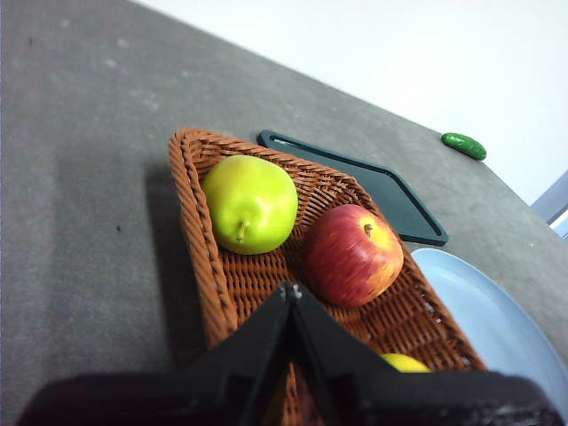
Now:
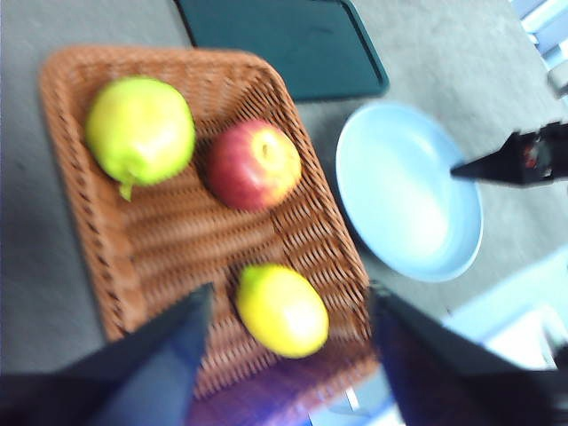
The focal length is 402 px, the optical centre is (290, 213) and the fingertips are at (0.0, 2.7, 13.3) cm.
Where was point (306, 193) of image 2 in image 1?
[406, 292]
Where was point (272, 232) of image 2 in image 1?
[367, 339]
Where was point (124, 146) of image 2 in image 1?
[243, 197]
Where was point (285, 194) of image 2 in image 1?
[388, 281]
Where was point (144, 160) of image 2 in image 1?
[260, 209]
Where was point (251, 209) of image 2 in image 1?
[345, 303]
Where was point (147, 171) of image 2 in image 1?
[258, 225]
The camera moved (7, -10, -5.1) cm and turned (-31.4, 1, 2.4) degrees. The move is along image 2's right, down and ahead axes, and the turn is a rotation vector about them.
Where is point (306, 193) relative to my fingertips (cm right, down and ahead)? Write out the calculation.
In image 1: (406, 292)
Lens distortion: small
With the camera's turn undone = (406, 292) rotated by (31.4, -1, -2.4) degrees = (402, 59)
Disparity in y = 59 - 193 = -134 px
Pixels from centre = 59 - 213 = -154 px
Depth = (focal length * move down - pixels from centre * move ahead) / disparity = (402 * (-10) - (-154) * (-5.1)) / (-134) = (-4020 - 785.4) / (-134) = -4805.4 / (-134) = 35.9 cm
Right of the camera = (x - centre x) * depth / focal length = (306 - 290) * 35.9 / 402 = 1.4 cm
Down from the camera = (y - centre y) * depth / focal length = (193 - 213) * 35.9 / 402 = -1.8 cm
Offset = (right, down, depth) - fingertips = (1.4, -1.8, 35.9) - (0.0, 2.7, 13.3) = (1.4, -4.5, 22.6) cm
Between the fingers? no
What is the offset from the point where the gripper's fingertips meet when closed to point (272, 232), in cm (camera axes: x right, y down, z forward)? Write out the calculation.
In image 1: (367, 339)
Lens distortion: small
With the camera's turn undone = (367, 339) rotated by (31.4, -1, -2.4) degrees = (359, 110)
Disparity in y = 110 - 232 = -122 px
Pixels from centre = 110 - 213 = -103 px
Depth = (focal length * move down - pixels from centre * move ahead) / disparity = (402 * (-10) - (-103) * (-5.1)) / (-122) = (-4020 - 525.3) / (-122) = -4545.3 / (-122) = 37.3 cm
Right of the camera = (x - centre x) * depth / focal length = (272 - 290) * 37.3 / 402 = -1.7 cm
Down from the camera = (y - centre y) * depth / focal length = (232 - 213) * 37.3 / 402 = 1.8 cm
Offset = (right, down, depth) - fingertips = (-1.7, 1.8, 37.3) - (0.0, 2.7, 13.3) = (-1.7, -0.9, 24.0) cm
Between the fingers? no
